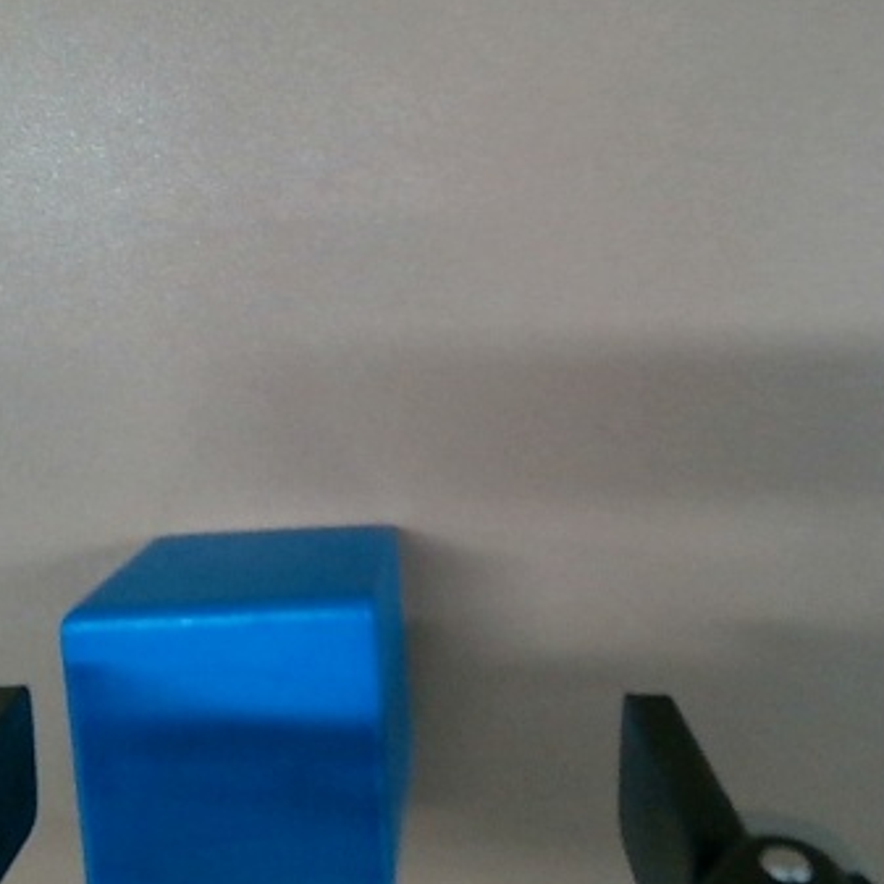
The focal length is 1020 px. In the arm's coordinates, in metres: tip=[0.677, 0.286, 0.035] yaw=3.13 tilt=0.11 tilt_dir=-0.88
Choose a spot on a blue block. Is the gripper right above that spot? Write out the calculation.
Blue block: pixel (237, 714)
Where the gripper would land: (338, 719)
Gap right in the picture ≈ -0.014 m
Gap up in the picture ≈ 0.004 m
Picture right, in the arm's axes = (cos(yaw), sin(yaw)) = (cos(3.13), sin(3.13)) = (-1.000, 0.012)
Picture up, in the arm's axes = (-sin(yaw), cos(yaw)) = (-0.012, -1.000)
Move = gap right · picture right + gap up · picture up = -0.014 · (-1.000, 0.012) + 0.004 · (-0.012, -1.000) = (0.014, -0.004) m
Target = tip + move = (0.677, 0.286) + (0.014, -0.004) = (0.691, 0.282) m
Distance to move = √(0.014² + (-0.004)²) = 0.015 m
Lined up (within 0.02 m)? 0.015 < 0.02, so yes
